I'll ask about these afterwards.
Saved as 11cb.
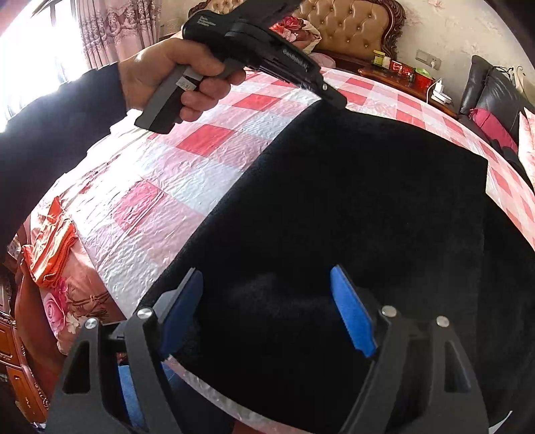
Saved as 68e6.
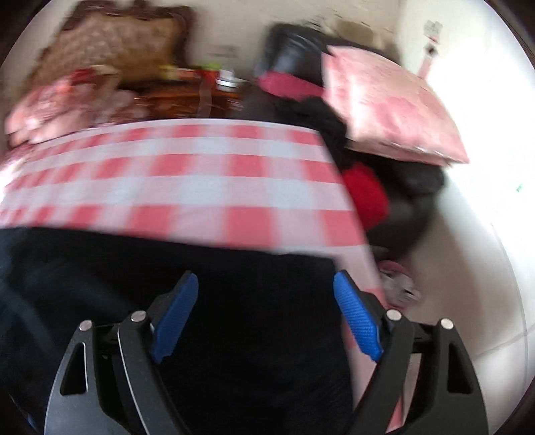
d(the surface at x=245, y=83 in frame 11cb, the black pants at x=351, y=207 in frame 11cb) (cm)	34
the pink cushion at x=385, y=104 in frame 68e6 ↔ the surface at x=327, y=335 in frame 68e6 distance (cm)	67
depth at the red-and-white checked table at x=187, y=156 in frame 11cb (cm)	22
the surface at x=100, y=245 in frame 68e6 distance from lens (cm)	16
